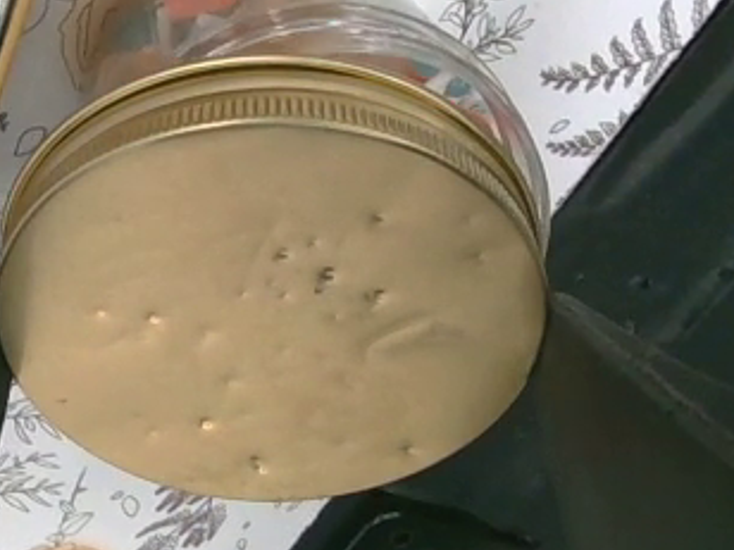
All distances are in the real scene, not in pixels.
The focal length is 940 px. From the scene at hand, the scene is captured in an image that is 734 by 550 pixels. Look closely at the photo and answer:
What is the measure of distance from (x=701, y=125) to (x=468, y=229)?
5.60 inches

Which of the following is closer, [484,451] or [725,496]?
[725,496]

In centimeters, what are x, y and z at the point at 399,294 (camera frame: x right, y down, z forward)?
(0.4, 0.3, 13.3)

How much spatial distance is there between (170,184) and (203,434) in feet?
0.16

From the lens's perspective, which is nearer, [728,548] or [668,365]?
[728,548]

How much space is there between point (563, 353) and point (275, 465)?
0.166 ft

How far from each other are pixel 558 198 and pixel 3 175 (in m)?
0.14

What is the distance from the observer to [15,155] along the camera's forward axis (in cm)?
20.2

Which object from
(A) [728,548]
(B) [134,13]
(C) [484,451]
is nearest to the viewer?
(A) [728,548]

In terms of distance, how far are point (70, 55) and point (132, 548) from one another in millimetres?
161

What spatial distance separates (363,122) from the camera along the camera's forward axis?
0.12m

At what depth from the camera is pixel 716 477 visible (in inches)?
3.56

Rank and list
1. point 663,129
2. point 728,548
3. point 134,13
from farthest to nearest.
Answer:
point 663,129 > point 134,13 > point 728,548

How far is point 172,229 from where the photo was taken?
0.401 feet

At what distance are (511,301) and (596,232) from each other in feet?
0.42

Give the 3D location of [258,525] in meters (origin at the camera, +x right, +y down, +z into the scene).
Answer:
(-0.034, 0.077, 0.293)

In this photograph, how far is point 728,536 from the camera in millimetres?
89

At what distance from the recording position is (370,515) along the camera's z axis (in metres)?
0.30

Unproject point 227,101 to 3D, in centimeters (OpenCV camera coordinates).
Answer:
(-1.8, -2.2, 11.5)

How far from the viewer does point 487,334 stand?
0.459ft

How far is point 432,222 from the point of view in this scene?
0.13 m

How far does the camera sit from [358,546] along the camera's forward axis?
30.9 cm

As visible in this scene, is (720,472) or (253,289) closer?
(720,472)
